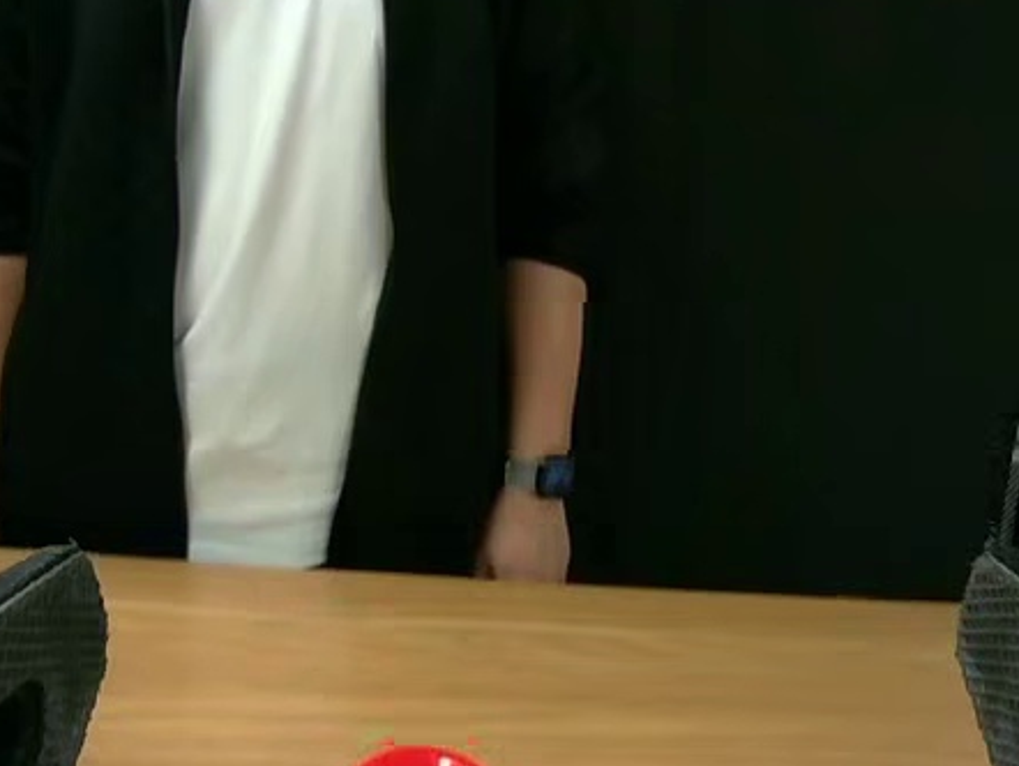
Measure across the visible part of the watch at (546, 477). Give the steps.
Physical span ≈ 5.6 cm
Edge pixels: (506, 477), (572, 477)
Span in pixels = 572 - 506 = 66 px
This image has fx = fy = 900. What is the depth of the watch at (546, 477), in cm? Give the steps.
Depth = focal length * physical span / span in pixels = 900 * 5.6 / 66 = 76.4 cm
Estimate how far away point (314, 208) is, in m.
0.663
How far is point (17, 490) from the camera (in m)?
0.707
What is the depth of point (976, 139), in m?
0.885
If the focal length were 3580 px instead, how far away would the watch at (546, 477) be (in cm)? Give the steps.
Depth = focal length * physical span / span in pixels = 3580 * 5.6 / 66 = 303.8 cm
